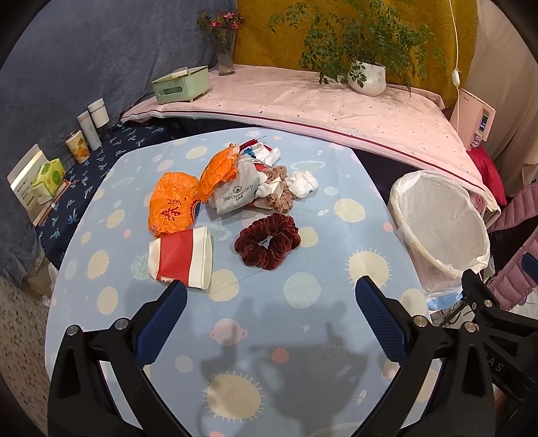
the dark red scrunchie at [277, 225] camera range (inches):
11.1
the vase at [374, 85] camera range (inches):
23.2
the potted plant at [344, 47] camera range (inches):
22.1
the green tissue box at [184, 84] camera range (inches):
21.7
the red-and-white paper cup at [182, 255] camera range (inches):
9.8
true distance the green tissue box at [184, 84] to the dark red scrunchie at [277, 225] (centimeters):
61.5
